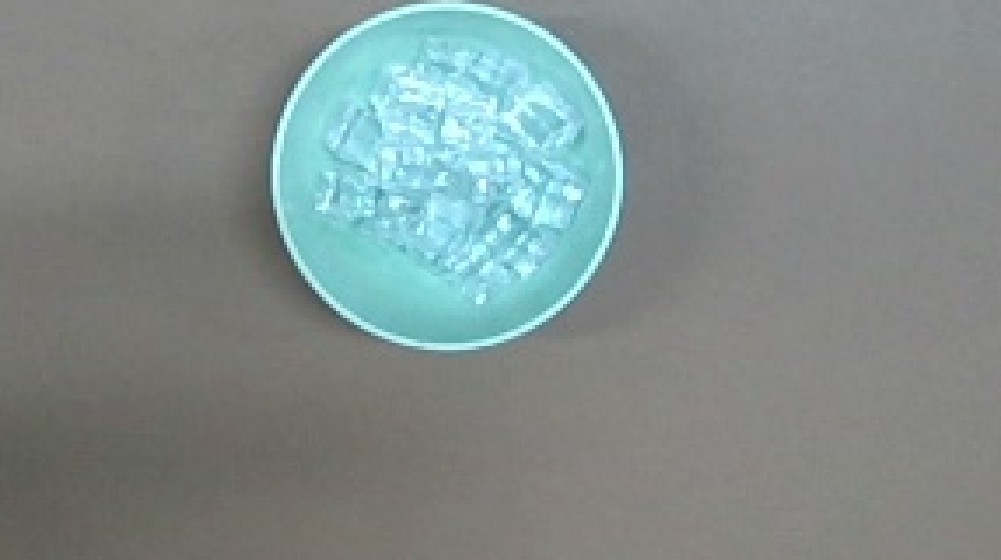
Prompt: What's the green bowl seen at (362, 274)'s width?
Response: 0.136 metres

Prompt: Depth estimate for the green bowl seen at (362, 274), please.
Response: 0.547 metres

